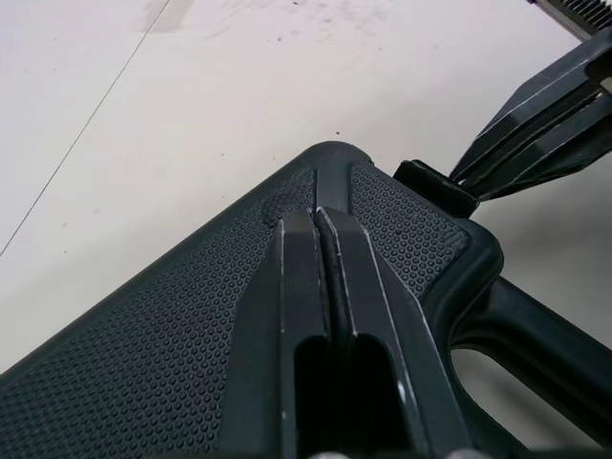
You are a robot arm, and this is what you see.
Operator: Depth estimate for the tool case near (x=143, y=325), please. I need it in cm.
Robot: 10.0 cm
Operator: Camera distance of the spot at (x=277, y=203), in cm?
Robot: 12.2 cm
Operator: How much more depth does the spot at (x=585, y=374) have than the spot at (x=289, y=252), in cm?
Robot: 2.9 cm
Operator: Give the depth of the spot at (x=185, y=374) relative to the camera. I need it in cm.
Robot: 9.0 cm
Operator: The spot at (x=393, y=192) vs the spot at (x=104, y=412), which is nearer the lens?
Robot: the spot at (x=104, y=412)
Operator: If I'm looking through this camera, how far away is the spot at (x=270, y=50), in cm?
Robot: 30.0 cm
